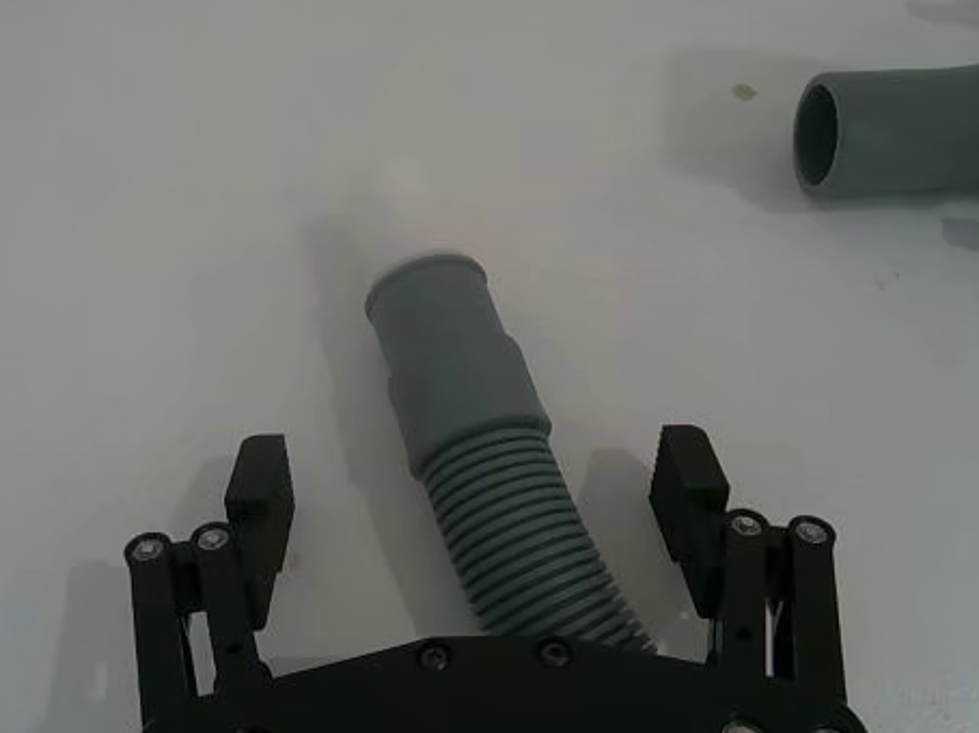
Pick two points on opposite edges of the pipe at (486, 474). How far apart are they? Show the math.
Physical span ≈ 2.1 cm
Opposite edges: (429, 501), (551, 446)
Apparent span = √((551 − 429)² + (501 − 446)²) = 134 px
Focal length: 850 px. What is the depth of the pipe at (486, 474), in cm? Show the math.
Depth = focal length × physical span / apparent span = 850 × 2.1 / 134 = 13.3 cm
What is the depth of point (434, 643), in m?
0.105
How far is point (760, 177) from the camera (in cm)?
18.7
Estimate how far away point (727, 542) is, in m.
0.132
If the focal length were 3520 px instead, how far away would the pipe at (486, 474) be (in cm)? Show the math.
Depth = focal length × physical span / apparent span = 3520 × 2.1 / 134 = 55.2 cm
